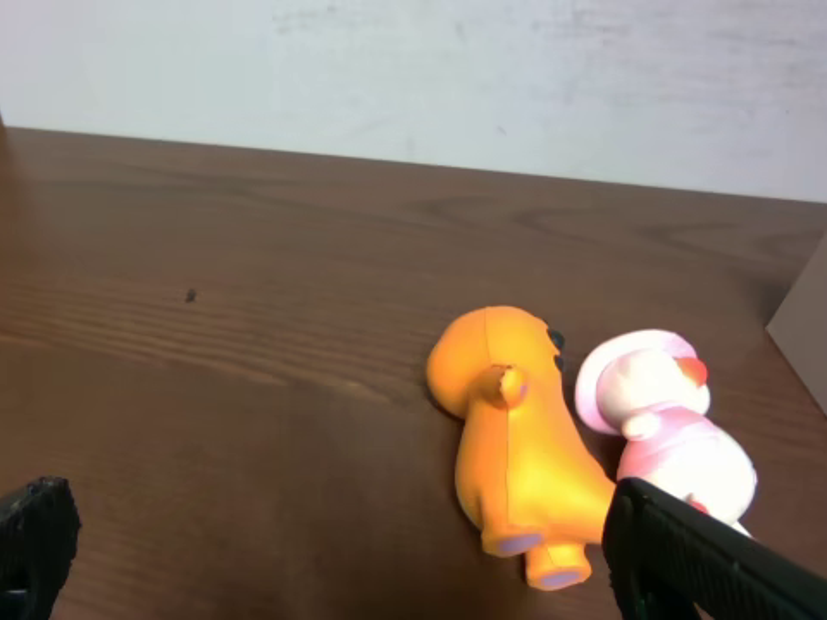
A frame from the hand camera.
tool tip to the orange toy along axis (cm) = 9.8
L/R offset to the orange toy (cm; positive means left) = -8.2
